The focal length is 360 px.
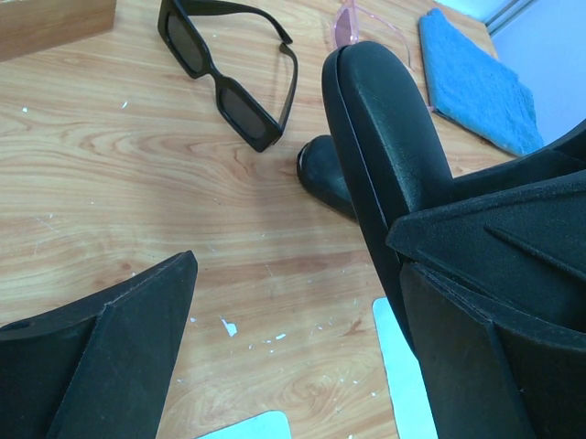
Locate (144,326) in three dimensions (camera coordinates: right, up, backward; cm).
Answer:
(-4.5, -3.0, -10.3)

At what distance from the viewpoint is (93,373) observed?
79 mm

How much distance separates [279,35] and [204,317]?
0.995ft

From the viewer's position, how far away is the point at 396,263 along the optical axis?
0.149 m

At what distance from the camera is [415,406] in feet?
1.062

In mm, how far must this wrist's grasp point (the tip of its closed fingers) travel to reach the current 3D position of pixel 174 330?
53

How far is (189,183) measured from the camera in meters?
0.285

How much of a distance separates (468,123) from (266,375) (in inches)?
17.75

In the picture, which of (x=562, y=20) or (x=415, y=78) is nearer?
(x=415, y=78)

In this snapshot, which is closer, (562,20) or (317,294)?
(317,294)

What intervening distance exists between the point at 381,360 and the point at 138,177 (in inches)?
10.10

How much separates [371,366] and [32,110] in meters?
0.329

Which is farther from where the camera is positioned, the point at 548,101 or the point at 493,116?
the point at 548,101

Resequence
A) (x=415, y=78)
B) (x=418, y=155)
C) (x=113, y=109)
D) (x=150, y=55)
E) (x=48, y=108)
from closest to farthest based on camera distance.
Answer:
(x=418, y=155), (x=48, y=108), (x=113, y=109), (x=150, y=55), (x=415, y=78)

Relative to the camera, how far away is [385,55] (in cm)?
16.2

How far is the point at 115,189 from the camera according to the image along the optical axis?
10.02 inches

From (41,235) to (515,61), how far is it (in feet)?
2.771

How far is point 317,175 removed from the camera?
31.6cm

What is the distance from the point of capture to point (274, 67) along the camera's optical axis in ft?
1.230

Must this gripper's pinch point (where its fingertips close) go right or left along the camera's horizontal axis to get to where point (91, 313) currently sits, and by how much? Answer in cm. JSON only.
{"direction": "left", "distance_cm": 4.9}

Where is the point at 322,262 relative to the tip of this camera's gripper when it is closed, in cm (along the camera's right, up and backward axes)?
(2.3, -1.8, -17.5)

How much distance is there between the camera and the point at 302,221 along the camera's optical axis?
0.328m

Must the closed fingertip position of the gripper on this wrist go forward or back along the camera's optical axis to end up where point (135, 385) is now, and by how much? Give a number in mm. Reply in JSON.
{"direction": "back", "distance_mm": 51}

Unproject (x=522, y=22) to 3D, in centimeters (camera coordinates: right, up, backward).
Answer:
(44.6, 40.0, -70.4)

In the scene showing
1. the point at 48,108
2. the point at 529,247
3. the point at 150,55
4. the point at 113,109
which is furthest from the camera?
the point at 150,55

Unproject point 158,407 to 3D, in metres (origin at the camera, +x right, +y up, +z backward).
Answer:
(-0.046, -0.060, -0.115)

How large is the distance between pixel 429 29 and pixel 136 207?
52.6 centimetres
